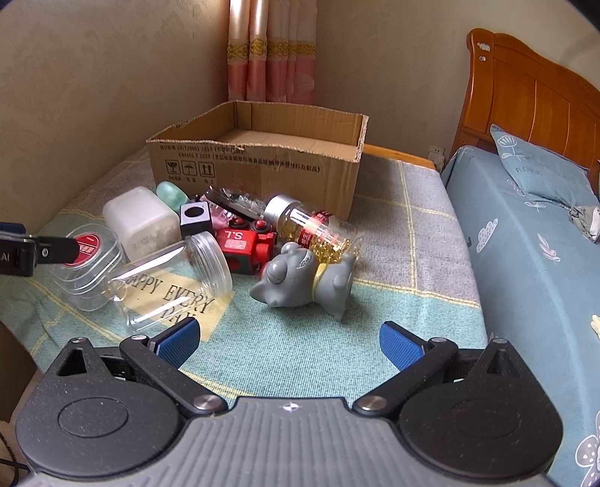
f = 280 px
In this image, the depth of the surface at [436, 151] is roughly 125 centimeters.
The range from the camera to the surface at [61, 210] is 32 centimeters.
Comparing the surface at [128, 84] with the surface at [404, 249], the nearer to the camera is the surface at [404, 249].
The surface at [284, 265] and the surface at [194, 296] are 8 centimeters apart.
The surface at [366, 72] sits 109 centimeters from the camera.
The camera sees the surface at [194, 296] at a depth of 22 centimeters.
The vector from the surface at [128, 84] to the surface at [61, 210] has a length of 26 centimeters.
